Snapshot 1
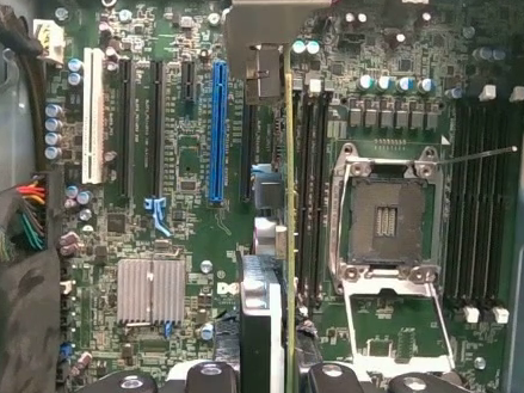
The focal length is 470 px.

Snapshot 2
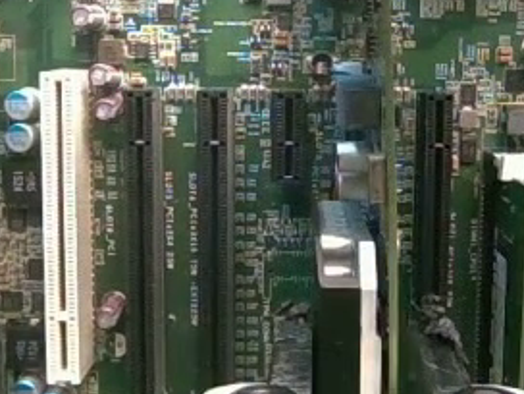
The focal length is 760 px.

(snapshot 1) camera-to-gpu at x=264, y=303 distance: 12.8 cm
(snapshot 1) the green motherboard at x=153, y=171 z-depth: 31.0 cm
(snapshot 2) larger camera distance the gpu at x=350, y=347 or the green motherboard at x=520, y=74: the green motherboard
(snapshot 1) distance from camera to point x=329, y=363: 11.4 cm
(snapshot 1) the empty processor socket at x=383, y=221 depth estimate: 32.4 cm
